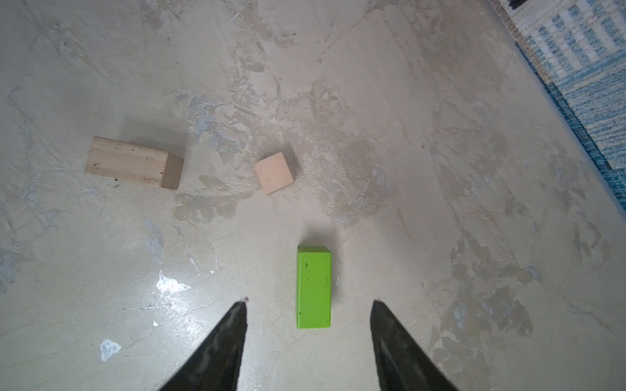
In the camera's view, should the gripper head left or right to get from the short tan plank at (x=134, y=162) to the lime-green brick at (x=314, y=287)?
right
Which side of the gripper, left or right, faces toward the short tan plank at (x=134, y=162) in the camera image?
left
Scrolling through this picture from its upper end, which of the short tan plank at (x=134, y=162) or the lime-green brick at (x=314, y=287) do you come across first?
the short tan plank
